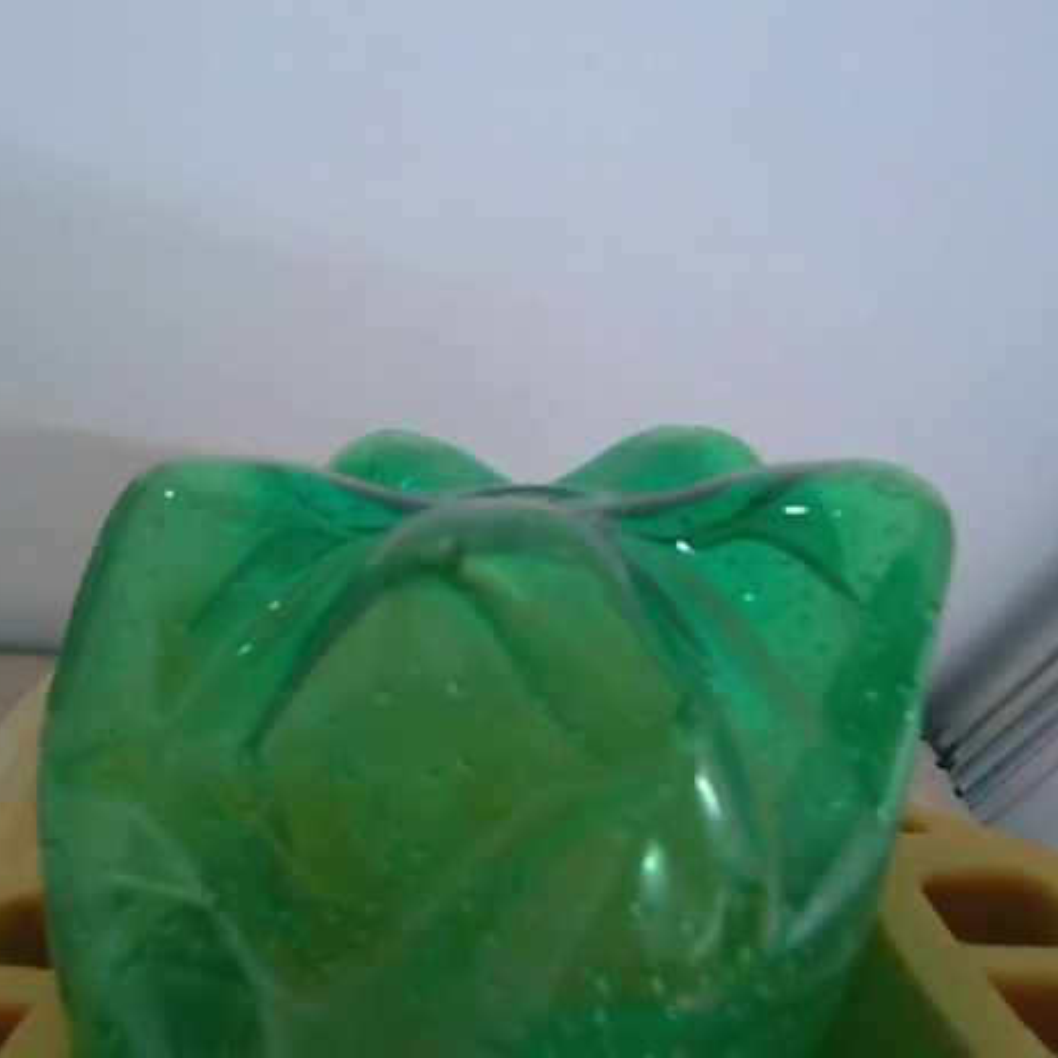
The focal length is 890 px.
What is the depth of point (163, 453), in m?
0.516
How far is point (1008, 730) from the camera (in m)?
0.821
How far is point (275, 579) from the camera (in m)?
0.062
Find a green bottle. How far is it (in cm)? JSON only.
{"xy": [490, 764], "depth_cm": 5.4}
